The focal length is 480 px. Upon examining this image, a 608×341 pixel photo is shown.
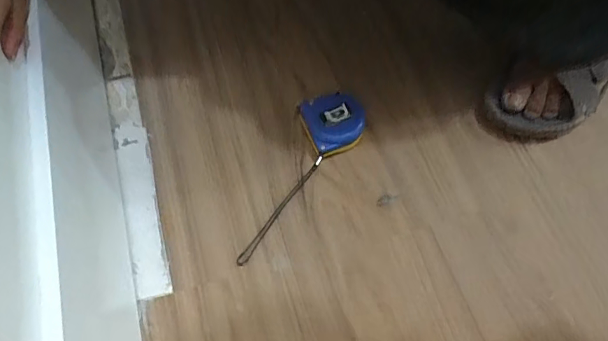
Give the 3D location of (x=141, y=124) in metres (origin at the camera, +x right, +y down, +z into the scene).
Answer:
(-0.189, -0.054, 0.562)

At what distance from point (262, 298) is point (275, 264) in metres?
0.036

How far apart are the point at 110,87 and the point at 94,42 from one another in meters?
0.056

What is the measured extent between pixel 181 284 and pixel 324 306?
0.472 feet

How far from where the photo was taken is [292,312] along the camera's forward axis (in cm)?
47.3

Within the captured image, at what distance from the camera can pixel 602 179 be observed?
1.837 feet

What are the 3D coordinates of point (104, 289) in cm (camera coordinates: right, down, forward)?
(-19.0, 11.4, 46.2)

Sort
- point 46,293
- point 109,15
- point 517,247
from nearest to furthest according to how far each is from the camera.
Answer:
1. point 46,293
2. point 517,247
3. point 109,15

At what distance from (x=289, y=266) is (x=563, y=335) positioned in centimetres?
27.3

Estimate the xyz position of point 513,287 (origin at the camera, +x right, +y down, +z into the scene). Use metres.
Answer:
(0.213, 0.119, 0.492)

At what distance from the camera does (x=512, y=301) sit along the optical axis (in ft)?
1.598

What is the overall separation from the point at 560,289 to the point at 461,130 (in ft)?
0.649

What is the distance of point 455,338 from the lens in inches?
18.59

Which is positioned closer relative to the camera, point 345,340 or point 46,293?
point 46,293

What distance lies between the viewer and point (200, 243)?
0.496 meters

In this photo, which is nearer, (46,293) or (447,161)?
(46,293)

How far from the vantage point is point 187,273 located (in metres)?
0.486

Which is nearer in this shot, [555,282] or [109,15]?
[555,282]

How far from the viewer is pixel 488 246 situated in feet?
1.678

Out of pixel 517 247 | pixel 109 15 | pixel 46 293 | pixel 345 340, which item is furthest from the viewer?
pixel 109 15

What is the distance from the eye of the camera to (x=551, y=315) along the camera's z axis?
478 millimetres

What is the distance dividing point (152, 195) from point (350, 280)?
0.757 ft

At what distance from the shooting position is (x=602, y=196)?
556 mm
